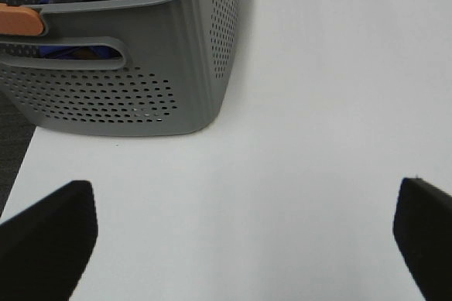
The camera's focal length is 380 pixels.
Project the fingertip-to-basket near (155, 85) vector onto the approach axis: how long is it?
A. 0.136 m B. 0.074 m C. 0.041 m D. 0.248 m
D
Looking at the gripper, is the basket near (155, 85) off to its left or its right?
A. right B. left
B
